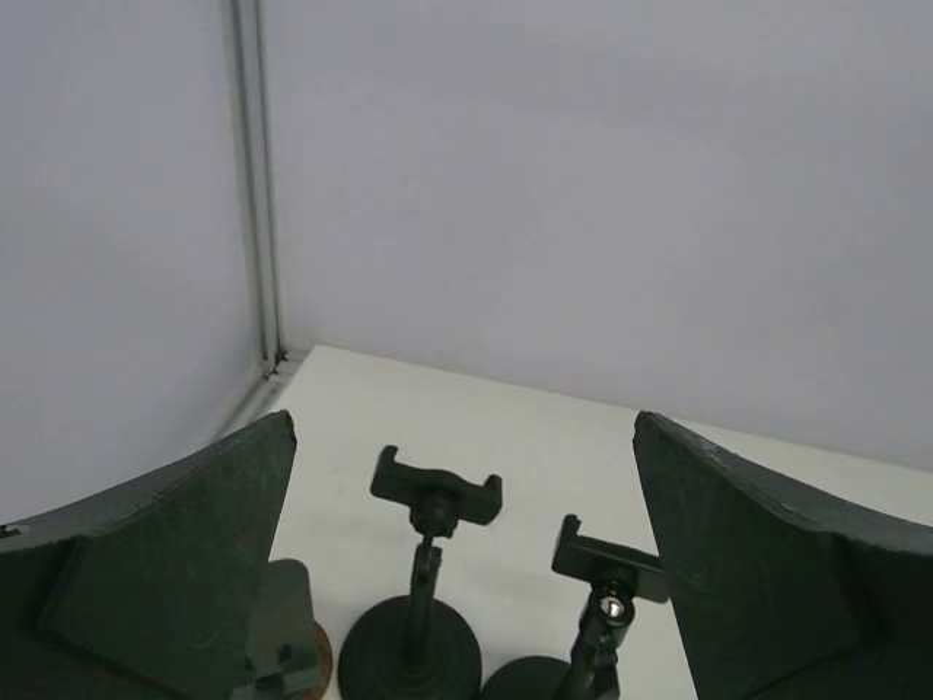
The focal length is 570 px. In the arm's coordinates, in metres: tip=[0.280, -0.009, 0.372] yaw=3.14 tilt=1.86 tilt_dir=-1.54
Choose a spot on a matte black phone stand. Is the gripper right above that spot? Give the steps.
Matte black phone stand: at (410, 649)
Going straight down, the gripper lands: below the picture
Gap right in the picture ≈ -0.007 m
Gap up in the picture ≈ 0.113 m
Picture right, in the arm's axes = (cos(yaw), sin(yaw)) = (cos(3.14), sin(3.14)) = (-1.000, 0.002)
Picture up, in the arm's axes = (-sin(yaw), cos(yaw)) = (-0.002, -1.000)
Move = gap right × picture right + gap up × picture up = -0.007 × (-1.000, 0.002) + 0.113 × (-0.002, -1.000) = (0.007, -0.113) m
Target = tip + move = (0.280, -0.009) + (0.007, -0.113) = (0.287, -0.122) m
Length of the move = √(0.007² + (-0.113)²) = 0.113 m
Lined up (within 0.02 m)? 0.113 ≥ 0.02, so no
